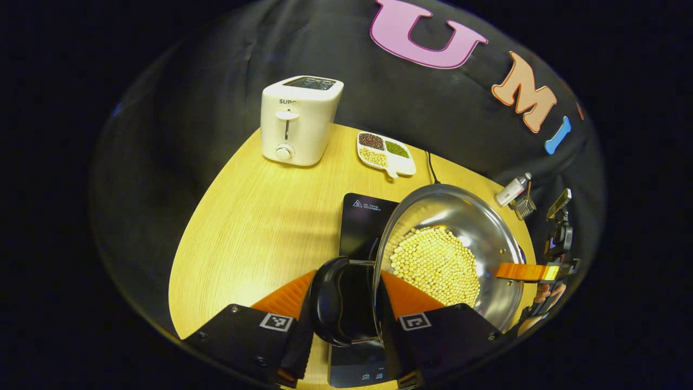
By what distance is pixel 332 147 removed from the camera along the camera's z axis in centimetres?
38.2

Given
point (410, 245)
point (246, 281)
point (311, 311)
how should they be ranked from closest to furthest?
point (311, 311)
point (246, 281)
point (410, 245)

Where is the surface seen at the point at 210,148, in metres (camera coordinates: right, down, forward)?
(-0.387, -0.158, 0.362)

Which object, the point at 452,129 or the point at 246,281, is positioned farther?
the point at 452,129

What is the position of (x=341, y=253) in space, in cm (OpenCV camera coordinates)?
(-0.5, 7.0, 18.2)

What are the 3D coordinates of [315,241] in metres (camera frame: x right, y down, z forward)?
(-0.043, 0.070, 0.230)

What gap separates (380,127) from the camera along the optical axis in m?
0.477

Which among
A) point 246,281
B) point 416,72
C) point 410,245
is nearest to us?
point 246,281

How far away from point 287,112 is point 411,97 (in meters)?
0.351

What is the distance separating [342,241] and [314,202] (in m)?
0.104

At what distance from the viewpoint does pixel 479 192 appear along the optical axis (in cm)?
47.3

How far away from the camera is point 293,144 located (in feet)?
0.863

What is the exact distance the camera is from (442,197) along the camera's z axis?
0.211 meters

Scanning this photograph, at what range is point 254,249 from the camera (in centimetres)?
19.4

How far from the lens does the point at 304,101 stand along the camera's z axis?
0.199m

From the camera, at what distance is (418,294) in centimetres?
9.0

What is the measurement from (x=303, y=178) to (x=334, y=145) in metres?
0.142

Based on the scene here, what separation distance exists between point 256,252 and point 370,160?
301 millimetres

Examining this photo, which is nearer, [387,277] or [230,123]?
[387,277]

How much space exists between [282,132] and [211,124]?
294 millimetres

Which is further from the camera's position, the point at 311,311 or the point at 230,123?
the point at 230,123

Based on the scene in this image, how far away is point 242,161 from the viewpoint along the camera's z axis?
0.278 meters

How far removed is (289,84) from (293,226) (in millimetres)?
264
